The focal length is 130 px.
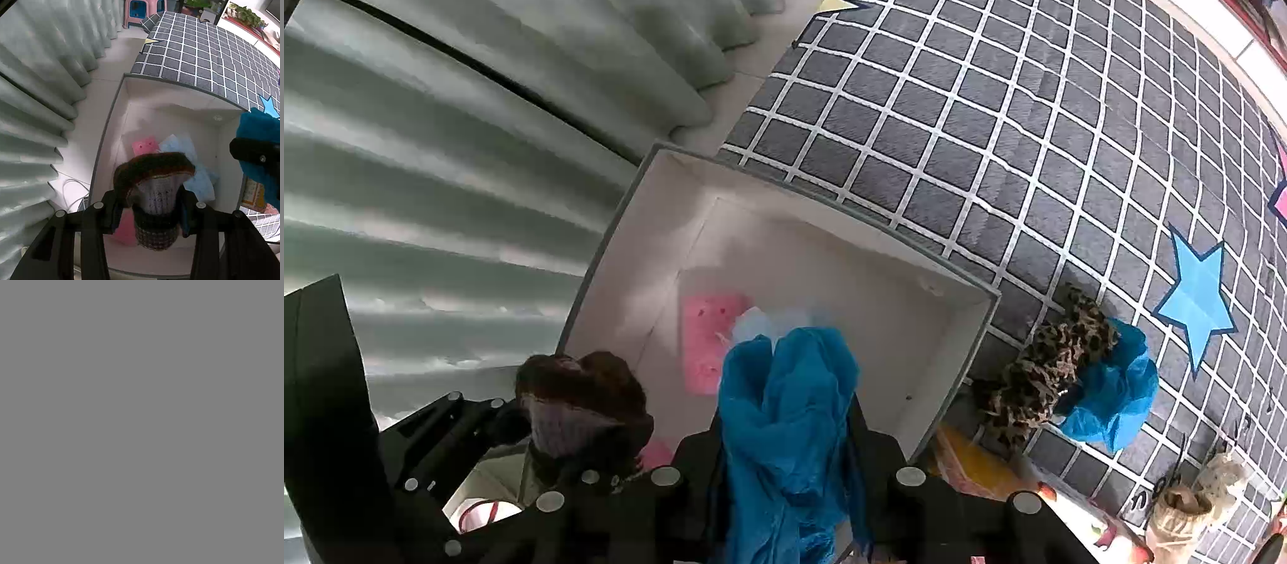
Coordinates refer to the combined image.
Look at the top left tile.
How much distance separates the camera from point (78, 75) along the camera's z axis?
74.3cm

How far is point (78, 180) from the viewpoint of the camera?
77.1 centimetres

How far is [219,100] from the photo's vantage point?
16.8 cm

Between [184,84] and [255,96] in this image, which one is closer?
[184,84]

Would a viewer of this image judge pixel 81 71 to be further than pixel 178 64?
Yes

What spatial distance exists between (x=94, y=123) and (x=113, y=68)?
0.457 m

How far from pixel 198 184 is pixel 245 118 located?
14.7 centimetres

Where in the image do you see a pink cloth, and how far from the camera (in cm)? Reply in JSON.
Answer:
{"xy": [144, 146], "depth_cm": 21.6}

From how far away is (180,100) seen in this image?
0.206 metres

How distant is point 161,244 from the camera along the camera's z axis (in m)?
0.070

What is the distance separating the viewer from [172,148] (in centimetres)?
20.7

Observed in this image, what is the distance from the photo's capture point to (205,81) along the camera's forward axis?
271 millimetres

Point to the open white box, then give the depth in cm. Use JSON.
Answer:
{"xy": [118, 103], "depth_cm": 17.8}

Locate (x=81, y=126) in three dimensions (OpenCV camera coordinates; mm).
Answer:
(-398, -92, 831)

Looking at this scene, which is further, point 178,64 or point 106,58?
point 106,58

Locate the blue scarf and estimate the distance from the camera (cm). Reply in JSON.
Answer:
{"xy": [262, 138], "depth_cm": 6.5}

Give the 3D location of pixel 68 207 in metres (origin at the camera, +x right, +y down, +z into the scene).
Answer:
(-0.504, 0.453, 0.737)

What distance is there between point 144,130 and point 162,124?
3.6 cm

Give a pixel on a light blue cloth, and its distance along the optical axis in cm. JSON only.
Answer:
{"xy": [182, 146], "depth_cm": 20.8}

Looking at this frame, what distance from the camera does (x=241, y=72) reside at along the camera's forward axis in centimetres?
27.6
